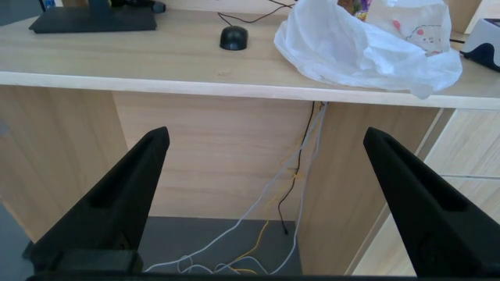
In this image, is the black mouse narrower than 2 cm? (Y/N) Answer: N
